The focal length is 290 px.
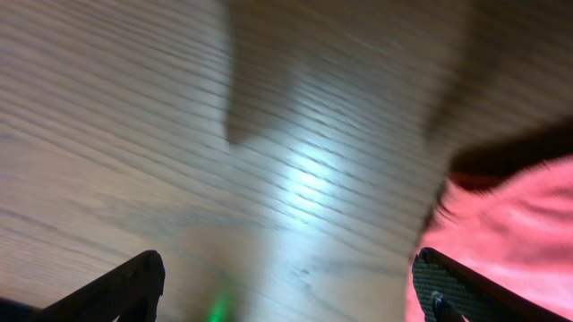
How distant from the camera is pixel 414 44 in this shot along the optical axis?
0.092m

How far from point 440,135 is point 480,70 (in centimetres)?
2.6

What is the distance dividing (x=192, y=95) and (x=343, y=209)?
84 mm

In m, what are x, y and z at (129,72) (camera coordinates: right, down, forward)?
(-0.062, -0.035, 0.112)

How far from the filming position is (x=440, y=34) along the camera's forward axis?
0.090 metres

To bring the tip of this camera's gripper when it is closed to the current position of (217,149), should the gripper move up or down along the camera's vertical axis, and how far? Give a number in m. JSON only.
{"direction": "up", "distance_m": 0.039}

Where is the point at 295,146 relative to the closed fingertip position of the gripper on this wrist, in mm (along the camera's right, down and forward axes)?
(4, -40, 26)

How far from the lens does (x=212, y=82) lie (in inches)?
4.33

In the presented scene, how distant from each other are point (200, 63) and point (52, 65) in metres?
0.063

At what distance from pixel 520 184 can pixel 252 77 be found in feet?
0.368

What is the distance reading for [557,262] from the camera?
134mm

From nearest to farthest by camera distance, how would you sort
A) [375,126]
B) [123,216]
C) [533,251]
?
[375,126]
[533,251]
[123,216]

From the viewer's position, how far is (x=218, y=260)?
0.575 feet

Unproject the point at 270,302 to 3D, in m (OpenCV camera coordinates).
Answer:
(-0.012, 0.095, 0.194)

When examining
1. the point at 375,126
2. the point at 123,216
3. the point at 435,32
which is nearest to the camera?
the point at 435,32

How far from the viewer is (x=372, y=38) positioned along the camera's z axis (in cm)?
9.3

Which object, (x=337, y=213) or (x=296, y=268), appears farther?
(x=296, y=268)

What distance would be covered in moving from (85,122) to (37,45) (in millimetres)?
34

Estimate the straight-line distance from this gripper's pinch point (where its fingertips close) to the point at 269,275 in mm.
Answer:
89

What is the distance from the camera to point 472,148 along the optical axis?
0.362ft

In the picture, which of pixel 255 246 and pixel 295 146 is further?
pixel 255 246

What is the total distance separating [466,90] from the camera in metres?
0.099

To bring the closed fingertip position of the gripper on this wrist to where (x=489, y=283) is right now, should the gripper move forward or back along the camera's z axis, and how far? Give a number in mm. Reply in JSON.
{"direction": "back", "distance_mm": 26}

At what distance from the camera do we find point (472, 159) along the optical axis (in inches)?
4.47

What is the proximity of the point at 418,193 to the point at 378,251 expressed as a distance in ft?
0.140

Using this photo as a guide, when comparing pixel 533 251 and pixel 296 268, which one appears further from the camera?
pixel 296 268

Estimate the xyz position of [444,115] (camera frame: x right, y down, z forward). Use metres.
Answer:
(0.057, -0.017, 0.105)
